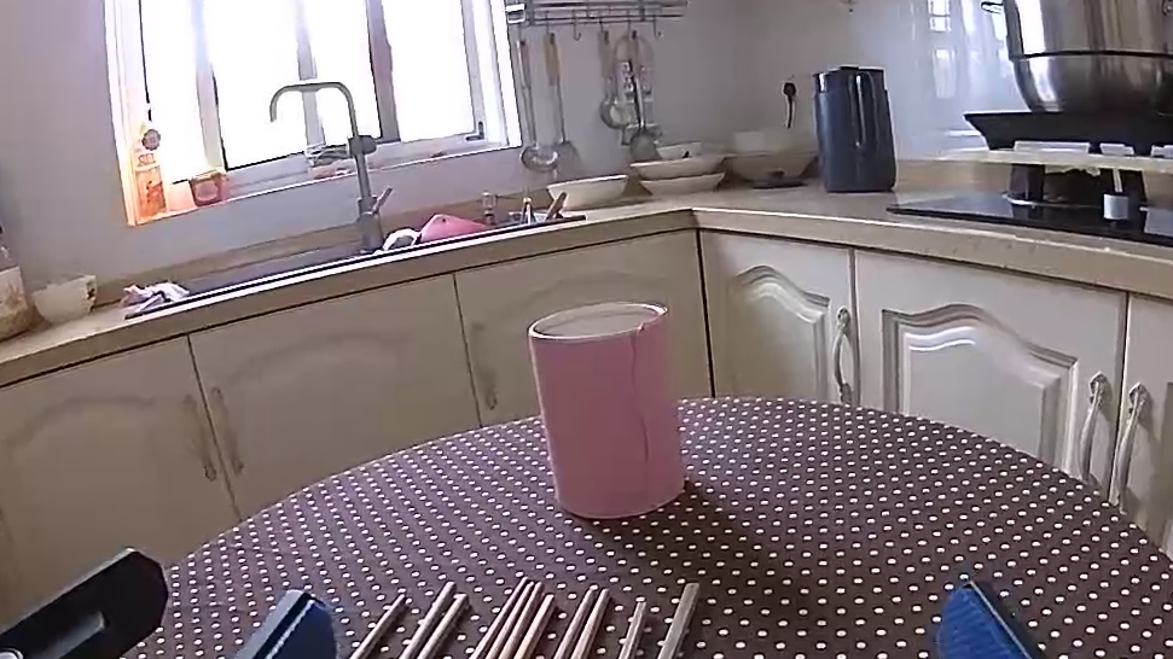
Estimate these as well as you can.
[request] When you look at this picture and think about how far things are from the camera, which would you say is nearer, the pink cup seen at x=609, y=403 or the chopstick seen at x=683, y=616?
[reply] the chopstick
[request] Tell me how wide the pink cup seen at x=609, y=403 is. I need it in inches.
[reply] Maybe 3.1in.
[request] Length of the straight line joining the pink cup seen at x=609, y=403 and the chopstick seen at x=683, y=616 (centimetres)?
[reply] Straight line: 13.6cm.
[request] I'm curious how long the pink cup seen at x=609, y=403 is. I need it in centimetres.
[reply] 13.3cm end to end.
